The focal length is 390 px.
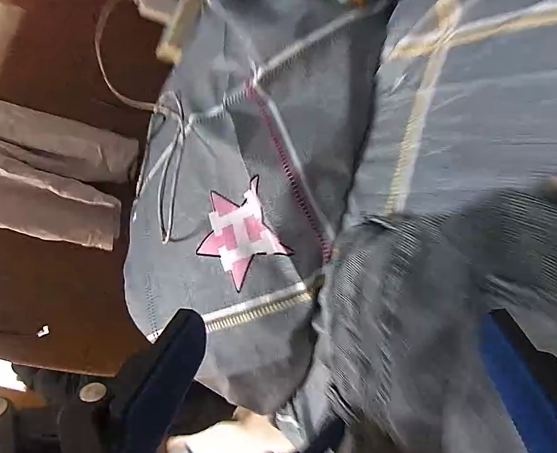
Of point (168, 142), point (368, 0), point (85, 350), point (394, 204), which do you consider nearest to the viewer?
point (394, 204)

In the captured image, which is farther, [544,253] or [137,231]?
[137,231]

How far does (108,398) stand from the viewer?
76 mm

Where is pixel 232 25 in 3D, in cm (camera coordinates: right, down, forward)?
(-5.2, -19.9, 34.9)

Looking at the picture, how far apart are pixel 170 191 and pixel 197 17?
24.9 cm

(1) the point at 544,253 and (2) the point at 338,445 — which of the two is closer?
(1) the point at 544,253

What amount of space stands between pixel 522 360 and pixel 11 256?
0.63 m

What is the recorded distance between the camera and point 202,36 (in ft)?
1.41

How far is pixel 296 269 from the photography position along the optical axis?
325mm

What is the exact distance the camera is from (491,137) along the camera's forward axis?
0.20m

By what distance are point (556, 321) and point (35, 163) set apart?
59.4 cm

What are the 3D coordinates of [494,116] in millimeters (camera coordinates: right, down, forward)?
(130, -67, 201)

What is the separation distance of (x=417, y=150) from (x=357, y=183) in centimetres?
7.5

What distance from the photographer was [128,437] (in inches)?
2.76

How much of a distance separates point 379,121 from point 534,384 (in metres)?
0.28

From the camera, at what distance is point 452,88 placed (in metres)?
0.24

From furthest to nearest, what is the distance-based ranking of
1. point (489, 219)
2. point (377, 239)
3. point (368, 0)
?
point (368, 0)
point (377, 239)
point (489, 219)

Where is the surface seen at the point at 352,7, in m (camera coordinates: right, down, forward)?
(0.066, -0.211, 0.324)

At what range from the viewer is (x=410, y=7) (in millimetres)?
298

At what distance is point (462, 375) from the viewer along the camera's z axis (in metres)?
0.15

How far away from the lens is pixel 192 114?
0.39m

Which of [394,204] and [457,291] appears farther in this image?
[394,204]

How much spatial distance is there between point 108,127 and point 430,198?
0.45 metres
